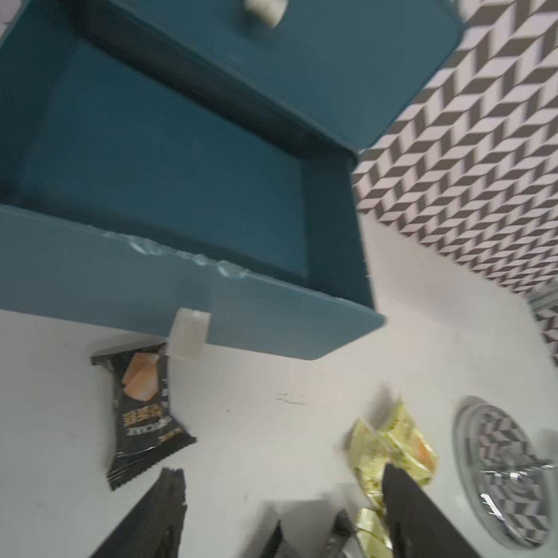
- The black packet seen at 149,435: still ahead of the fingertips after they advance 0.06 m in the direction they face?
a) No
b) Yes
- b
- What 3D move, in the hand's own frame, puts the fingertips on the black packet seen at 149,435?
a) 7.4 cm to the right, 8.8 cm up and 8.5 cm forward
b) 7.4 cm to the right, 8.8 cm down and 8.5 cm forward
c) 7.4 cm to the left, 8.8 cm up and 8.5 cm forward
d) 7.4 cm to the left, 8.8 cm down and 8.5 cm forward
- d
